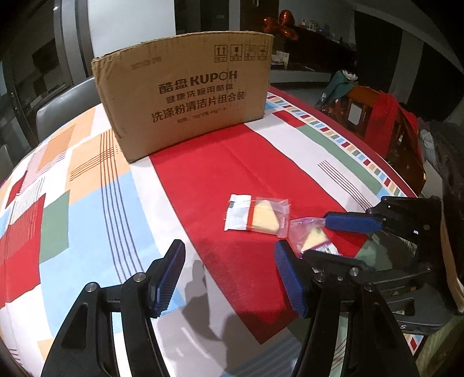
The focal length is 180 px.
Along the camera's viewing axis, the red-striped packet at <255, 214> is 16.5 cm out.
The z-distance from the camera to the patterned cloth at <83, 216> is 16.5 cm.
